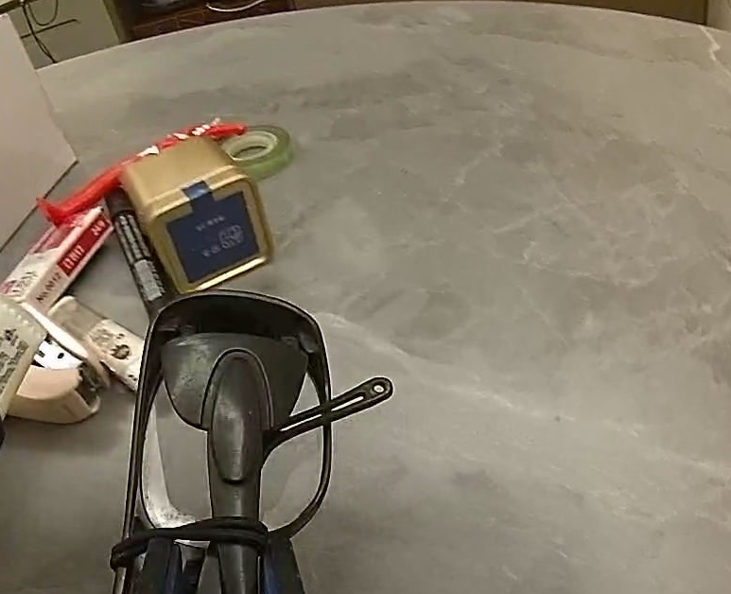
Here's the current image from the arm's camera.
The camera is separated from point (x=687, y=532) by 16 cm.
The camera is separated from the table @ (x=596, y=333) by 22 cm.
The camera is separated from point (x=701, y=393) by 20 cm.
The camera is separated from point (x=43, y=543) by 17 cm.
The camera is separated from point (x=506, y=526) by 17 cm.
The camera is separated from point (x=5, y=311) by 14 cm.
